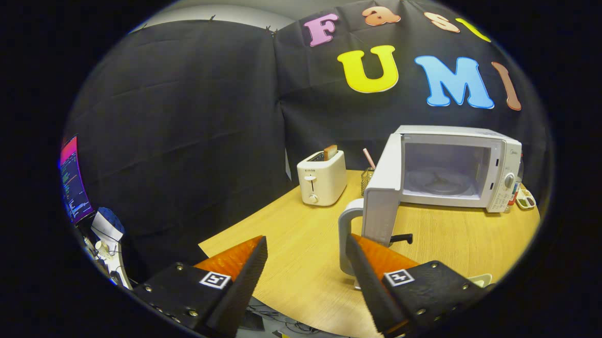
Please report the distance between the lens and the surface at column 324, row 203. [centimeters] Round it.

Estimated at 55 cm.

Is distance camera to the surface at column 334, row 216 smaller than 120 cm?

yes

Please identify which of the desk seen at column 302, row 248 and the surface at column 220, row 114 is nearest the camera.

That's the desk seen at column 302, row 248.

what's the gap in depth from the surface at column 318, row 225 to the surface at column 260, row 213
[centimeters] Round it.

Around 13 cm, I think.

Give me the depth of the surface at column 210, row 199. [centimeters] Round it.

About 74 cm from the camera.

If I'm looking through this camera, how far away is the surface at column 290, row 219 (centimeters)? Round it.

Approximately 52 cm.

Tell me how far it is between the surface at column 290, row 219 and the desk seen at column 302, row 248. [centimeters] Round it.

Roughly 16 cm.

